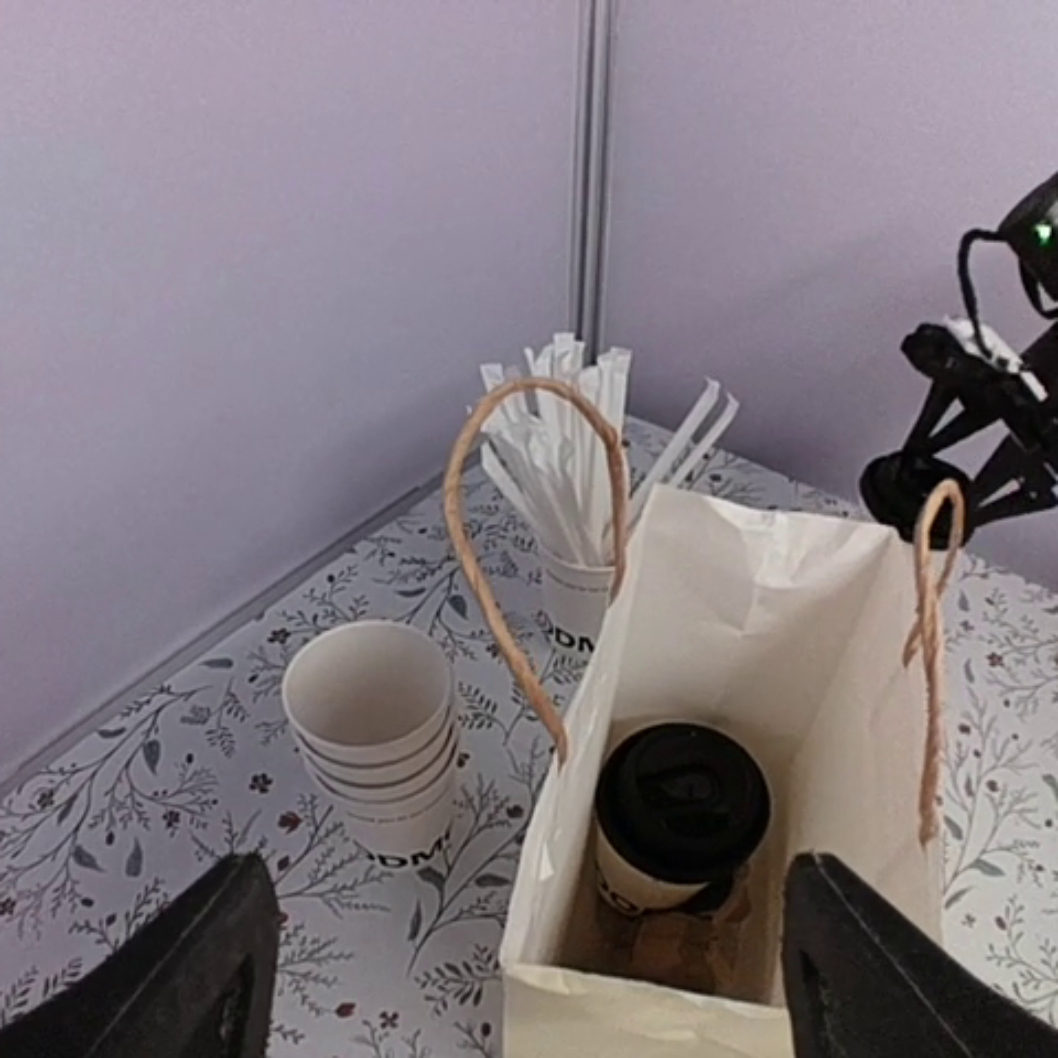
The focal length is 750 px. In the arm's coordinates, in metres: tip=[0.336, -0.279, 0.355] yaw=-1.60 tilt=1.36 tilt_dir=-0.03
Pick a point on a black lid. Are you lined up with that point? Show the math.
Black lid: pixel (682, 794)
Going straight down, the gripper lands: below the image
Gap right in the image ≈ 0.080 m
Gap up in the image ≈ 0.148 m
Image right, in the arm's axes = (cos(yaw), sin(yaw)) = (cos(-1.60), sin(-1.60)) = (-0.029, -1.000)
Image up, in the arm's axes = (-sin(yaw), cos(yaw)) = (1.000, -0.029)
Move = gap right · image right + gap up · image up = 0.080 · (-0.029, -1.000) + 0.148 · (1.000, -0.029) = (0.146, -0.084) m
Target = tip + move = (0.336, -0.279) + (0.146, -0.084) = (0.482, -0.363) m
Distance to move = √(0.146² + (-0.084)²) = 0.168 m
Lined up (within 0.02 m)? 0.168 ≥ 0.02, so no
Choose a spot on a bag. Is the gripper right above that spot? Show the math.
Bag: pixel (757, 627)
Going straight down, the gripper lands: below the image
Gap right in the image ≈ 0.109 m
Gap up in the image ≈ 0.194 m
Image right, in the arm's axes = (cos(yaw), sin(yaw)) = (cos(-1.60), sin(-1.60)) = (-0.029, -1.000)
Image up, in the arm's axes = (-sin(yaw), cos(yaw)) = (1.000, -0.029)
Move = gap right · image right + gap up · image up = 0.109 · (-0.029, -1.000) + 0.194 · (1.000, -0.029) = (0.191, -0.115) m
Target = tip + move = (0.336, -0.279) + (0.191, -0.115) = (0.527, -0.394) m
Distance to move = √(0.191² + (-0.115)²) = 0.223 m
Lined up (within 0.02 m)? 0.223 ≥ 0.02, so no
